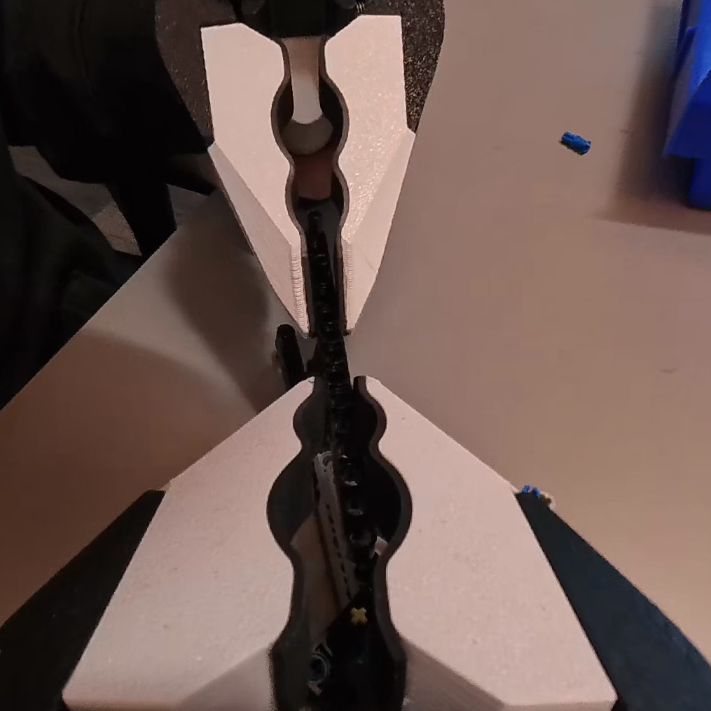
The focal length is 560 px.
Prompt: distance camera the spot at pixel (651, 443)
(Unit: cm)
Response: The depth is 20.0 centimetres.

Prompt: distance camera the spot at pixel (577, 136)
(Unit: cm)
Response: The depth is 30.9 centimetres.

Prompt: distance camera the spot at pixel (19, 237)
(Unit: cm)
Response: The depth is 29.1 centimetres.

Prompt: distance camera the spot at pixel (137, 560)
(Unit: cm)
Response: The depth is 7.7 centimetres.

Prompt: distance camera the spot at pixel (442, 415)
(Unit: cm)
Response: The depth is 21.6 centimetres.

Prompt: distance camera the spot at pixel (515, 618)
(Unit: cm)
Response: The depth is 6.9 centimetres.

